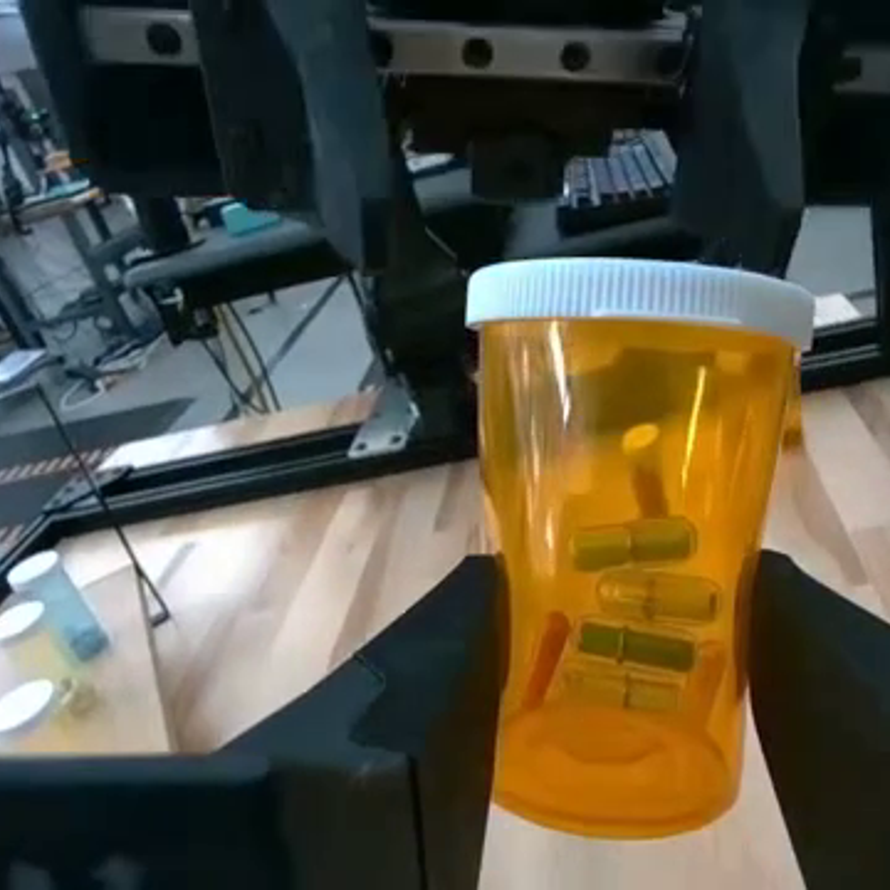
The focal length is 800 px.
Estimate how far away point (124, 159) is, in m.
0.165
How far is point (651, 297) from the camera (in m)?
0.088
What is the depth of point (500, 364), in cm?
9.8
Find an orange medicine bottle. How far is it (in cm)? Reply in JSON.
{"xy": [636, 582], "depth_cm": 9.5}
